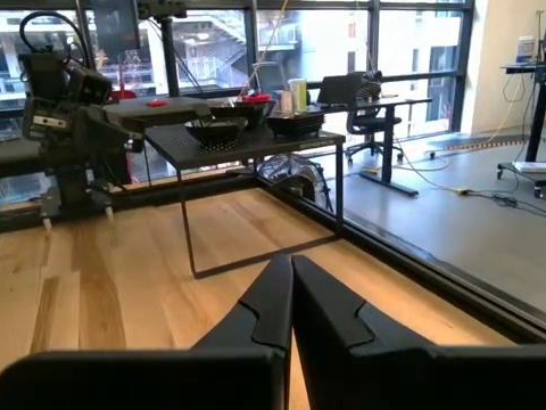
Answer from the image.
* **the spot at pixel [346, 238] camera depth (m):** 0.544
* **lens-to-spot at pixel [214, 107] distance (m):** 0.568
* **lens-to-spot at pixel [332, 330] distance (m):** 0.065
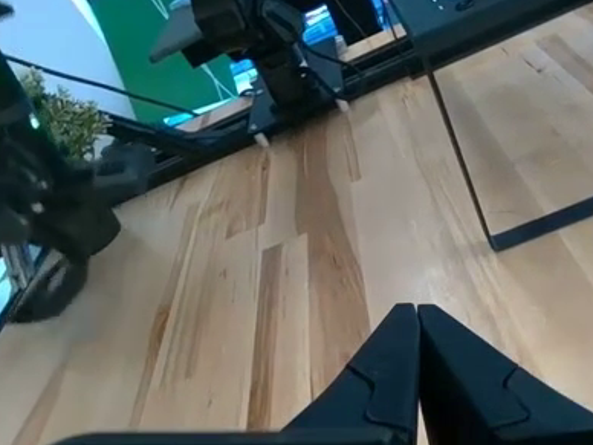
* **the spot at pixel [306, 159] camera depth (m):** 0.532
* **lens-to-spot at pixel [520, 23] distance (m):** 0.530
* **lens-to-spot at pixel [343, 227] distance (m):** 0.412
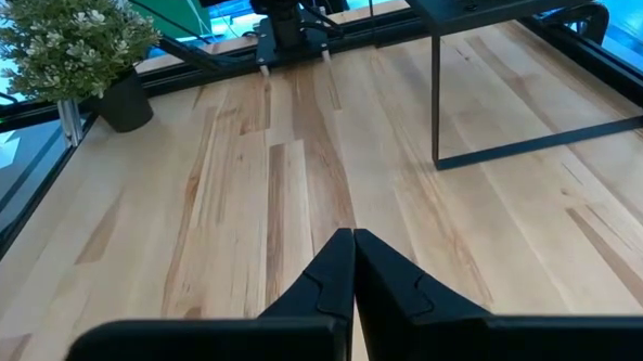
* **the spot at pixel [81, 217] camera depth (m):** 0.421
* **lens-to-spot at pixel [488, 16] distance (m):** 0.258
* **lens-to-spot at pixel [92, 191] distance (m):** 0.455
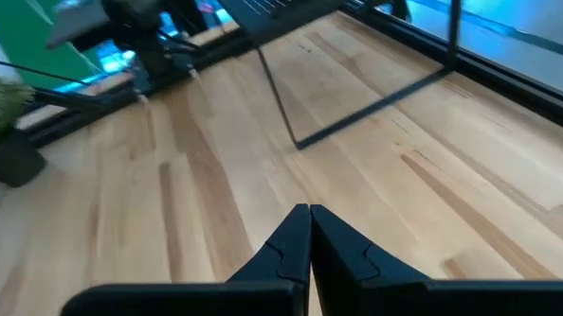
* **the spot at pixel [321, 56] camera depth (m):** 0.506
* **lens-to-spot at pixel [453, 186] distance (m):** 0.280
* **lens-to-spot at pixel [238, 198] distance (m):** 0.348
